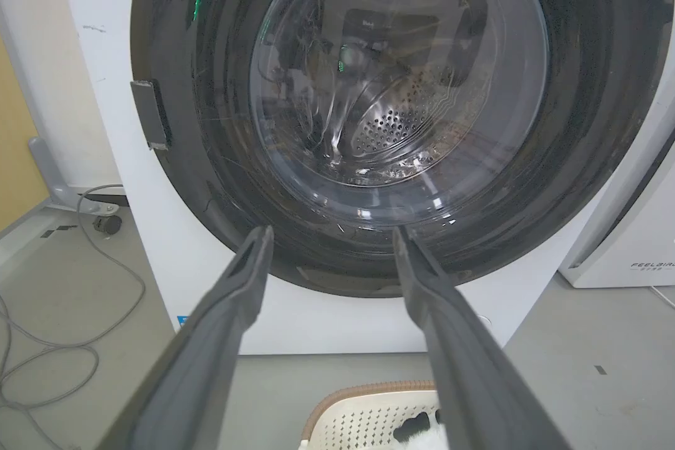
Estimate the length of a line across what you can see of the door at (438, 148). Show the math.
Real size ≈ 47.5 cm
Edges: (155, 148), (627, 148)
Size in the image = 627 - 155 = 472 px
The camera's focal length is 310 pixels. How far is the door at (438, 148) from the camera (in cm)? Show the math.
Distance from the camera = focal length · real size / size in the image = 310 · 47.5 / 472 = 31.2 cm
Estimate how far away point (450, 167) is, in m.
0.397
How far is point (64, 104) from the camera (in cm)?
79.0
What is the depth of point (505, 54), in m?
0.319
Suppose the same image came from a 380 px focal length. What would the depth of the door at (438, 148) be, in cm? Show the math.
Distance from the camera = focal length · real size / size in the image = 380 · 47.5 / 472 = 38.2 cm
